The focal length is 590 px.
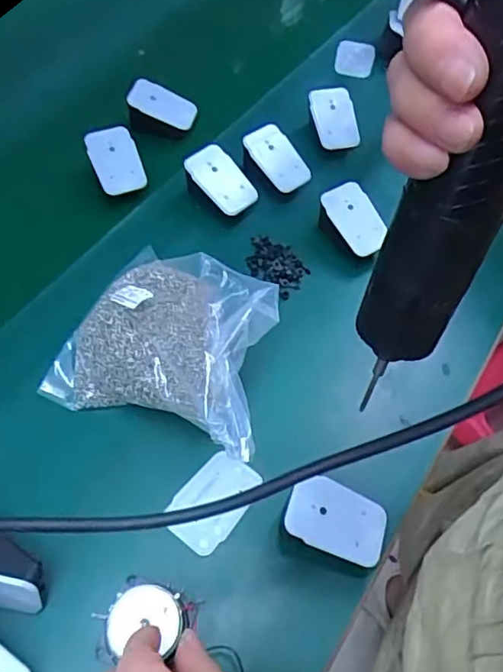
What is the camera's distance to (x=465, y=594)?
348 millimetres

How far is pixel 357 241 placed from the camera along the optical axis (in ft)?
1.77

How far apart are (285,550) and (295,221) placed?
0.31 meters

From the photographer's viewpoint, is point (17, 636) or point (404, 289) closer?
point (404, 289)

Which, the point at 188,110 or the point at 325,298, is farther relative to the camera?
the point at 188,110

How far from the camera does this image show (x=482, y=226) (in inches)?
7.79

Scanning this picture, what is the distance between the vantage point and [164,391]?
0.42 m

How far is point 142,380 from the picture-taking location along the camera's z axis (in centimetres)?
42.1

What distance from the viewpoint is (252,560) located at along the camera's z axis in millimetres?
408

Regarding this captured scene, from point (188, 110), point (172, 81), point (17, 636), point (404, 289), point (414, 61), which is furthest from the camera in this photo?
point (172, 81)

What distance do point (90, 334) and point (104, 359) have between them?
24 millimetres

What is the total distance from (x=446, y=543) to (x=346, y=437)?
0.493ft

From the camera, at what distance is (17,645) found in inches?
14.67

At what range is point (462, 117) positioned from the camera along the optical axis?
16.8 centimetres

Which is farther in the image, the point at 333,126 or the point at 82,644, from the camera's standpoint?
the point at 333,126

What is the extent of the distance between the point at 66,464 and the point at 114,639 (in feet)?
0.59

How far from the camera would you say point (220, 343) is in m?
0.39

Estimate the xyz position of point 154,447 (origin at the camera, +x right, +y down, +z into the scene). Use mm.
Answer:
(-77, 89, 472)

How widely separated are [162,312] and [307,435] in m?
0.17

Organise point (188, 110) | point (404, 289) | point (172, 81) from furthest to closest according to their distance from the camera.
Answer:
point (172, 81)
point (188, 110)
point (404, 289)

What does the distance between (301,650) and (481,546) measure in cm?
14.6

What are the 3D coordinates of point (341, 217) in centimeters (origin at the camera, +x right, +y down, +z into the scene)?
(8.3, -11.0, 54.4)

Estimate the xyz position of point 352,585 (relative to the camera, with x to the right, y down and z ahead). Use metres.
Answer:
(0.068, 0.169, 0.405)
